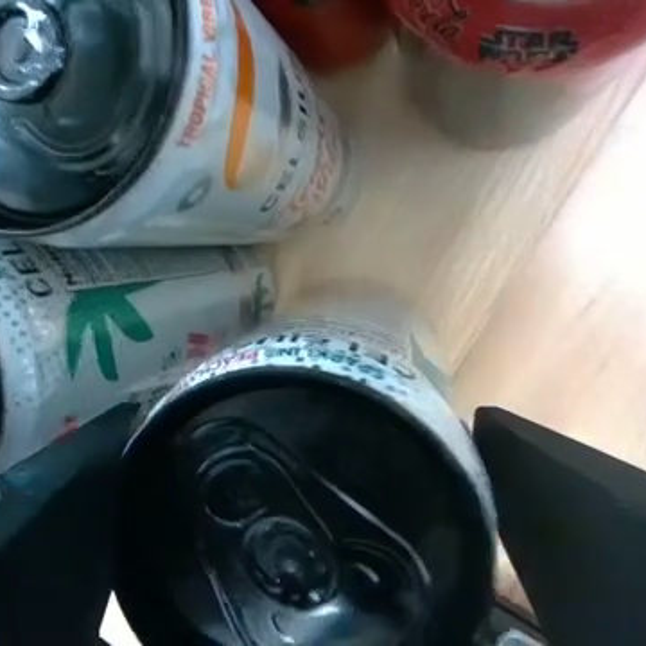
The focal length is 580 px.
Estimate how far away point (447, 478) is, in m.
0.08
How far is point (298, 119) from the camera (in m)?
0.12
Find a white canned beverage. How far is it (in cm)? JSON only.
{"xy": [101, 122], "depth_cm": 8.1}
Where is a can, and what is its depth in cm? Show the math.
Position in the image: (305, 521)
Opposite edges: (121, 469), (483, 469)
Apparent size = 483 - 121 = 362 px
Physical size: about 5.2 cm
Depth = focal length * physical size / apparent size = 580 * 5.2 / 362 = 8.3 cm
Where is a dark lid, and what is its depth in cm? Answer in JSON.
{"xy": [29, 83], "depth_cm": 8.2}
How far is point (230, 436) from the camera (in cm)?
8.2
